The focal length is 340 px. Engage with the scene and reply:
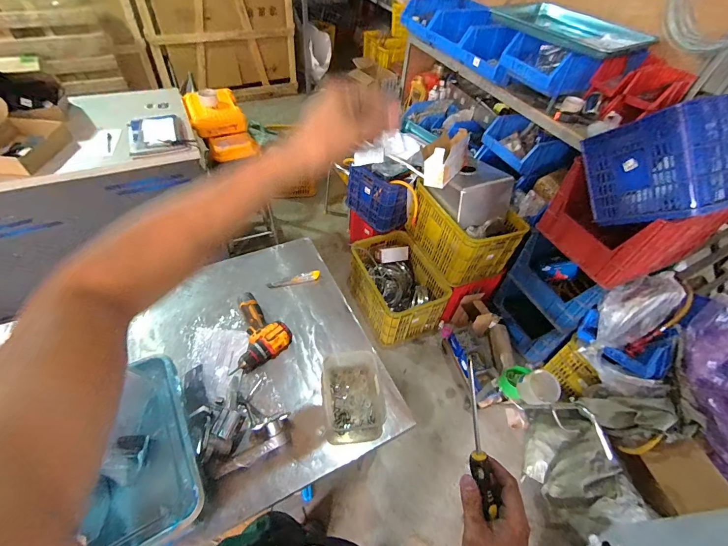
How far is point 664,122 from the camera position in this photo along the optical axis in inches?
40.77

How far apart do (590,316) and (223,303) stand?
1.485 m

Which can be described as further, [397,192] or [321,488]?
[397,192]

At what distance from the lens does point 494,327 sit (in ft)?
6.266

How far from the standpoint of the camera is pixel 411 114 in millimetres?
2294

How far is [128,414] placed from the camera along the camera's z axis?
0.746 meters

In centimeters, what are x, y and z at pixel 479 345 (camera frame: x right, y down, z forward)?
(58.2, 36.6, 173.3)

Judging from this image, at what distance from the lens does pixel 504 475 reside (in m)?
0.412

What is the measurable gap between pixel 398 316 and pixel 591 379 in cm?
88.3

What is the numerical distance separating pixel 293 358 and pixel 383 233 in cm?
118.1

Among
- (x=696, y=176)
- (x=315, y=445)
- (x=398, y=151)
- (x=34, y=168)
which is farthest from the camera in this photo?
(x=398, y=151)

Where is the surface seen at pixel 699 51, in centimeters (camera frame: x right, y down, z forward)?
(123.1, -81.2, 126.1)

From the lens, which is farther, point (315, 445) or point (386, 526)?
point (386, 526)

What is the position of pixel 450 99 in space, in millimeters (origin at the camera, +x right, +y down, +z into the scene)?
(583, -1172, 2320)

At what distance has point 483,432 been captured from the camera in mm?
1639

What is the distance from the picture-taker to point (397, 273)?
192.8cm

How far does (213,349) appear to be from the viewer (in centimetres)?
95.4

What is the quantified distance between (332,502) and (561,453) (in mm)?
950

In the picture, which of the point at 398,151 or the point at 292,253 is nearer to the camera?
the point at 292,253

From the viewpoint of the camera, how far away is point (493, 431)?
5.311ft

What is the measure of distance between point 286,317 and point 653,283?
1.407 m

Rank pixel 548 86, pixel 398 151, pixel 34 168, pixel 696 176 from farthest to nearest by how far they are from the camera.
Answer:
pixel 398 151 → pixel 548 86 → pixel 34 168 → pixel 696 176

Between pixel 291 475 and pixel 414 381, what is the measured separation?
1.041 meters
